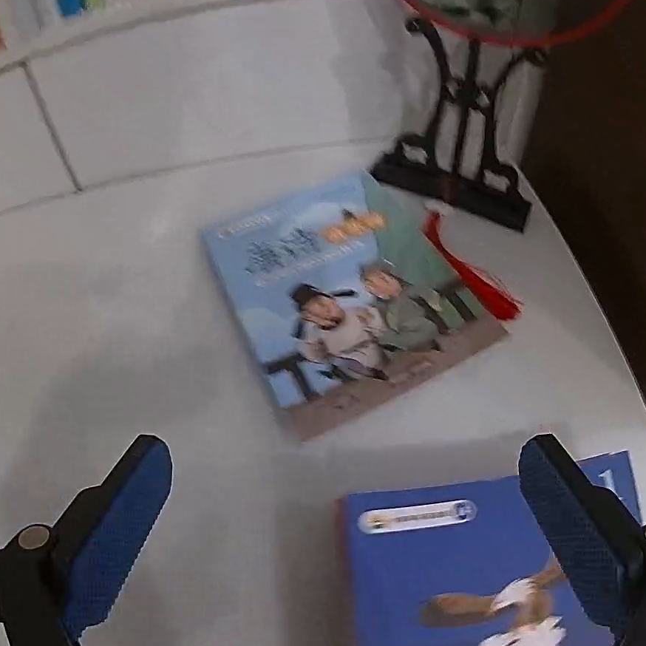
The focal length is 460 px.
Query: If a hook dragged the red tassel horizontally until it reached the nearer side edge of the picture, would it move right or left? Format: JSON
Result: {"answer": "right"}
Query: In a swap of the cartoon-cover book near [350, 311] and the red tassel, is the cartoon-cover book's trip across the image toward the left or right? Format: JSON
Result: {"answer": "right"}
